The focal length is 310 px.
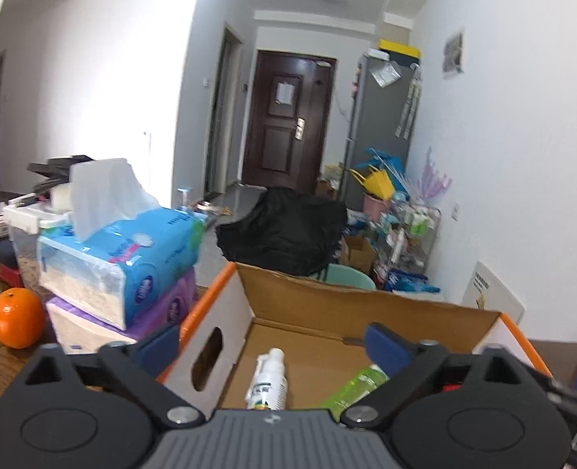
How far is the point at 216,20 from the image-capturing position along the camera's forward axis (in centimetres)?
241.1

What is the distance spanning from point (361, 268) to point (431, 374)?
198.9 centimetres

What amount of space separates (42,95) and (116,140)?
129.6 centimetres

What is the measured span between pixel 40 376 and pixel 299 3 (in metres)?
4.348

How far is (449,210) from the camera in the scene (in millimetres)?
1605

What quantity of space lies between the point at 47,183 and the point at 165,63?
240.9 cm

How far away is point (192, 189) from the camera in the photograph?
2.889m

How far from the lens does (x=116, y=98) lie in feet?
7.164

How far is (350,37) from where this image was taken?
366.0cm

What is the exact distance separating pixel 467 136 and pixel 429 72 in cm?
104.8

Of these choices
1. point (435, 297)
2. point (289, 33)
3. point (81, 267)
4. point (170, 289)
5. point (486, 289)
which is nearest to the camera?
point (81, 267)

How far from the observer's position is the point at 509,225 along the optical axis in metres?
0.996

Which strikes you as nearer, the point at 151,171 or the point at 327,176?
the point at 151,171

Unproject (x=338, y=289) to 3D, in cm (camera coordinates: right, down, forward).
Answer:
(5.1, 5.6, 30.5)

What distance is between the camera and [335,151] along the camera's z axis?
426.4 centimetres

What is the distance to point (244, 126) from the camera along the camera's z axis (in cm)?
427.6

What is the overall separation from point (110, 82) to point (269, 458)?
296.8 centimetres

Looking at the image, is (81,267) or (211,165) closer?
(81,267)

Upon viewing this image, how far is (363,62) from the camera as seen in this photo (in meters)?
2.377

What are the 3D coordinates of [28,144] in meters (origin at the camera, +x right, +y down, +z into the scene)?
(-2.918, -1.078, 2.407)

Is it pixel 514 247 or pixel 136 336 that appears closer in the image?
pixel 136 336

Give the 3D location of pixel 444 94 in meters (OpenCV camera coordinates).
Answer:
(1.104, -0.988, 1.784)

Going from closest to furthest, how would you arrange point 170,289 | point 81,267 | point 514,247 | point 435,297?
point 81,267, point 170,289, point 514,247, point 435,297
